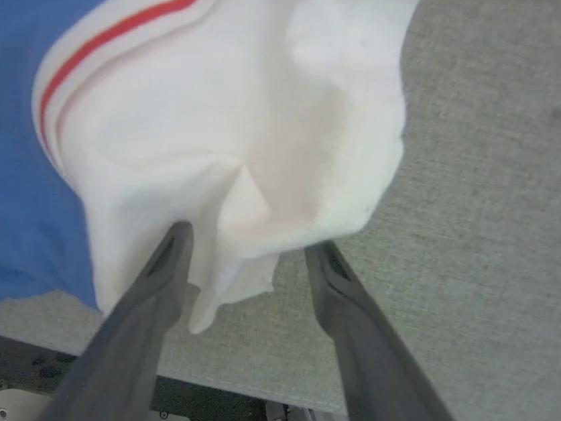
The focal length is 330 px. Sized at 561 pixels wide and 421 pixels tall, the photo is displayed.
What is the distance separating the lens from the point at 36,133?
3.84 inches

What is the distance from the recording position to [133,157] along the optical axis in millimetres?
95

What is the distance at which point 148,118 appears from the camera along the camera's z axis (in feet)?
0.312

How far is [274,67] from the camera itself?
0.099 m

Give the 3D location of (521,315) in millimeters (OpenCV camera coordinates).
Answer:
(83, 36, 126)

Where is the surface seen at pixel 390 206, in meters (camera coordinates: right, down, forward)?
(0.035, -0.002, 0.113)

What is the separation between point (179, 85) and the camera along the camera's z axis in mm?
97

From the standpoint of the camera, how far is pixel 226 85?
0.331 ft

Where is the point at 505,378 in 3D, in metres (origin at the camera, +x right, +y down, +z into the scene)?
(0.081, 0.061, 0.130)

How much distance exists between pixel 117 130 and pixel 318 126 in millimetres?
60

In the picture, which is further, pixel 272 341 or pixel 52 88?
pixel 272 341

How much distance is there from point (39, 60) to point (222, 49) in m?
0.058

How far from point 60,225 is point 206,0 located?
3.53 inches

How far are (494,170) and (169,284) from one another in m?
0.106

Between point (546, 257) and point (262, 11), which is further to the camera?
point (546, 257)

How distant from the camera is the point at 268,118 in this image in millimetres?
103

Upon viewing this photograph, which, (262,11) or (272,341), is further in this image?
(272,341)

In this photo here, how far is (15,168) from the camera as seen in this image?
0.102 meters

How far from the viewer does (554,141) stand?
0.115 meters

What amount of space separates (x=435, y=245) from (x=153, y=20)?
0.376 ft

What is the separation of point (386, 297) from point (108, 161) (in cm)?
10.1
